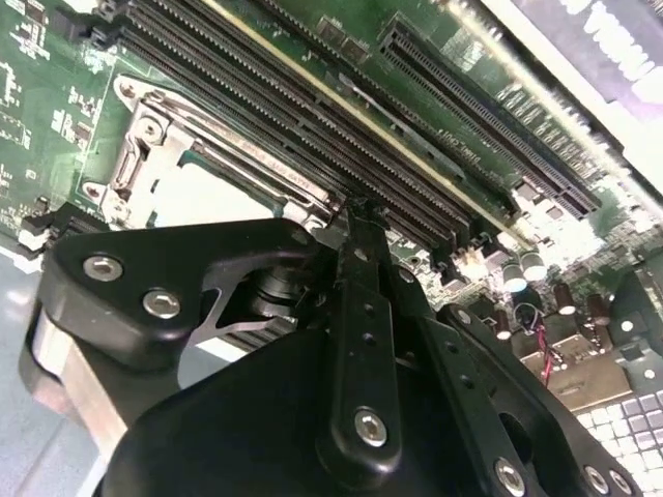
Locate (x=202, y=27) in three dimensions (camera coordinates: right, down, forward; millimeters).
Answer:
(-37, -64, 120)

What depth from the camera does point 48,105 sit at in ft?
0.49

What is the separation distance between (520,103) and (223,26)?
0.09 meters

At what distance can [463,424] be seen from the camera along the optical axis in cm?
7.0

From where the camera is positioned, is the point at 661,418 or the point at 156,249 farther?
the point at 661,418

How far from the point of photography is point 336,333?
0.266 ft

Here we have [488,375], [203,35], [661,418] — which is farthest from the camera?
[661,418]

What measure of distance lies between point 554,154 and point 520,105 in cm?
2.1

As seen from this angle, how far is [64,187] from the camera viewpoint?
0.17m

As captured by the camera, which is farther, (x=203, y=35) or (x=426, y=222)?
(x=426, y=222)

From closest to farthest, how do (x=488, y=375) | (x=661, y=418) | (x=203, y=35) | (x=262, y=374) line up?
(x=262, y=374)
(x=488, y=375)
(x=203, y=35)
(x=661, y=418)

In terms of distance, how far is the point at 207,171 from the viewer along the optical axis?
0.490ft

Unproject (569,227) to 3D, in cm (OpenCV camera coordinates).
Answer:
(8.9, -0.7, 15.2)

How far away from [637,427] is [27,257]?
26.1cm

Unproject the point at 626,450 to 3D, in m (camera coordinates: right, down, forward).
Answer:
(0.109, 0.075, 0.149)

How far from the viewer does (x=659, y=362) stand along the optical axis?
15.2 cm

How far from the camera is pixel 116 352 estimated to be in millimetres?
67

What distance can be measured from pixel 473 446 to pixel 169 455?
4.6cm

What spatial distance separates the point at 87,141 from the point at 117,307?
0.395 ft

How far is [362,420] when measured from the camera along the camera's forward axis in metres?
0.06

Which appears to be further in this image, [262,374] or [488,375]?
[488,375]

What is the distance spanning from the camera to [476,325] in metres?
0.12

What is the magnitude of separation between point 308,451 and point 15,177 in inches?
7.29
